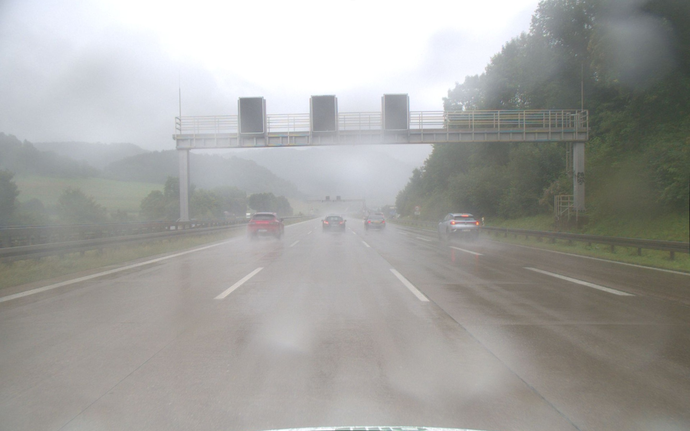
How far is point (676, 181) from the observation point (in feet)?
81.9

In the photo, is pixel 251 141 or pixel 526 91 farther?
pixel 526 91

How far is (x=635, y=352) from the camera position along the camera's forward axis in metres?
6.62

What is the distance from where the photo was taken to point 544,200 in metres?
39.9

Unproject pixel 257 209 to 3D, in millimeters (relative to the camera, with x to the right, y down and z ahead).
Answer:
(-5433, -117, 33666)

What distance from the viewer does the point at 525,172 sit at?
47.5 metres

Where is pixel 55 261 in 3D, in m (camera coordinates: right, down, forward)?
(-8.06, 1.29, 15.86)

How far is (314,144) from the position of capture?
33719mm

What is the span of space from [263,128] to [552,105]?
29.1 meters

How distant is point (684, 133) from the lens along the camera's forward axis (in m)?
30.0

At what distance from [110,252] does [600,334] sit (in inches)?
638

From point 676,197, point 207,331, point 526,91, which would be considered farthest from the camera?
point 526,91

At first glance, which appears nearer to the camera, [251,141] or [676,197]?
[676,197]

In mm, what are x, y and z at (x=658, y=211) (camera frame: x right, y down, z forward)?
(14523, -20, 27355)

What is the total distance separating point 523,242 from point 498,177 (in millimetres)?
22705

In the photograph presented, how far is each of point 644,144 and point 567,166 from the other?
4597mm

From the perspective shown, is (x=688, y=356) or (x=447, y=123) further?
(x=447, y=123)

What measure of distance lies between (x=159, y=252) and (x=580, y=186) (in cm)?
2430

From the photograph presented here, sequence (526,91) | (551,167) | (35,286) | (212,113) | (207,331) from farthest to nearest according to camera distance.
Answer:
(526,91) > (551,167) > (212,113) > (35,286) > (207,331)

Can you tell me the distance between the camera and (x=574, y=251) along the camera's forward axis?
24.3m

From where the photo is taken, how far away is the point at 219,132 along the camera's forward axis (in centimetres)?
3330

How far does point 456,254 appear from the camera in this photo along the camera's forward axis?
3293 centimetres

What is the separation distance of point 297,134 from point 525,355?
92.4 feet
